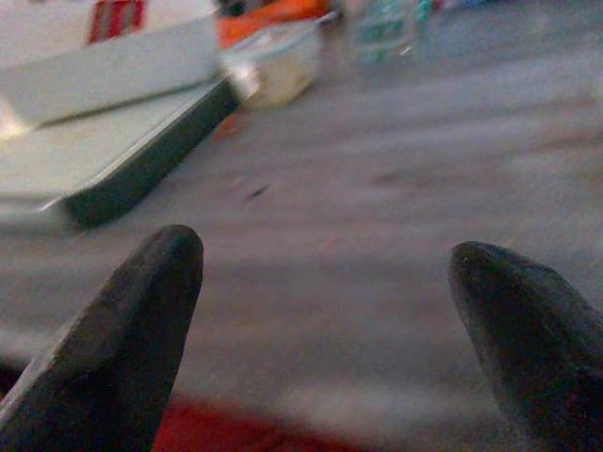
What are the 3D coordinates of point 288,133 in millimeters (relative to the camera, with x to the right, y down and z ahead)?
(-12, -61, 254)

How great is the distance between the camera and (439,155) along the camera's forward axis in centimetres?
19.1

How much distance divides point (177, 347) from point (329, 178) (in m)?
0.131

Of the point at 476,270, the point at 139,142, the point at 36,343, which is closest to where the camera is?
the point at 476,270

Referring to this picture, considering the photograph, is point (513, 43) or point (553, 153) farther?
point (513, 43)

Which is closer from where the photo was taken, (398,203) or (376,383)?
(376,383)

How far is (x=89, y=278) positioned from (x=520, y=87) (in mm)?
259

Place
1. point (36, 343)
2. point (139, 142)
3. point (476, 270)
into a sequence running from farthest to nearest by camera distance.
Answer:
point (139, 142) > point (36, 343) > point (476, 270)

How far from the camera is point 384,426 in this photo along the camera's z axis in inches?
3.87

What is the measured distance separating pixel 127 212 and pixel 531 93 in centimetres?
24.1

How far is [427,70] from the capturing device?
0.296m

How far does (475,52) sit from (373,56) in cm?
8.9

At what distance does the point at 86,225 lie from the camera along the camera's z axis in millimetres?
205

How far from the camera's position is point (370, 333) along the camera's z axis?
11.7 centimetres

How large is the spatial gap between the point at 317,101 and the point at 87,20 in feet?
0.693

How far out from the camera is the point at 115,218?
0.210 metres

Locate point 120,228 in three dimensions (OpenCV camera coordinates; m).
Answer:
(-0.098, 0.001, 0.201)

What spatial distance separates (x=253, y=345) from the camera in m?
0.123

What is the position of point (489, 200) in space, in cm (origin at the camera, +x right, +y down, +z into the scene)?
(7.4, -1.1, 15.5)

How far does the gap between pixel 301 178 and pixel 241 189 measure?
33 millimetres

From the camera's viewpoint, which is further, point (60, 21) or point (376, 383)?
point (60, 21)

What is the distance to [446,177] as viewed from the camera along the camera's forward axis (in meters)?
0.174

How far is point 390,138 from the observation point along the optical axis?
0.215 m
